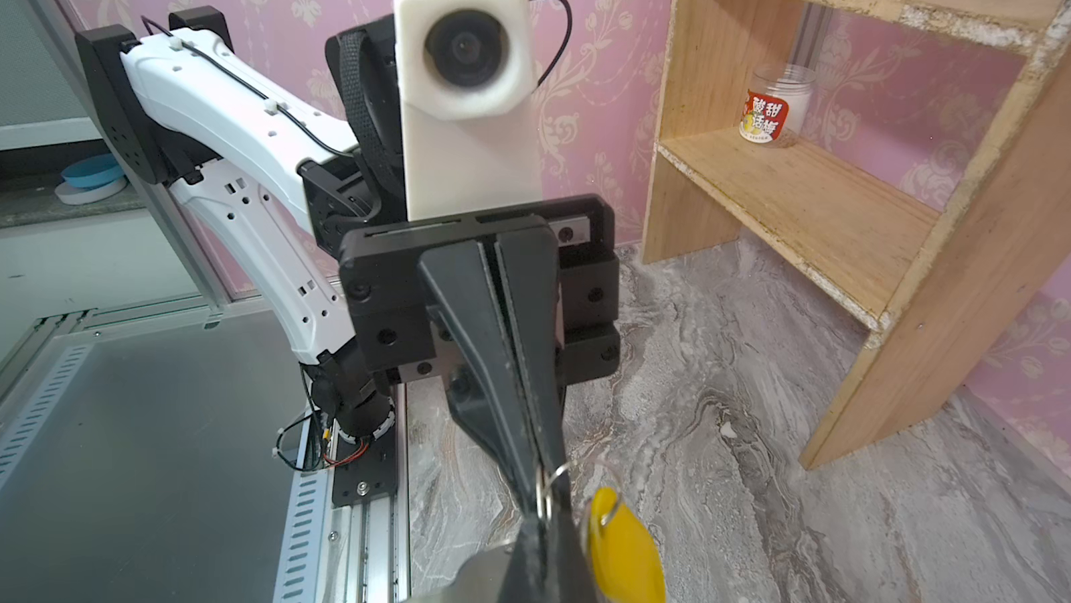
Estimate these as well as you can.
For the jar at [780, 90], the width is 0.081 m.
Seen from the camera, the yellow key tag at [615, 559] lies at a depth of 0.101 m.
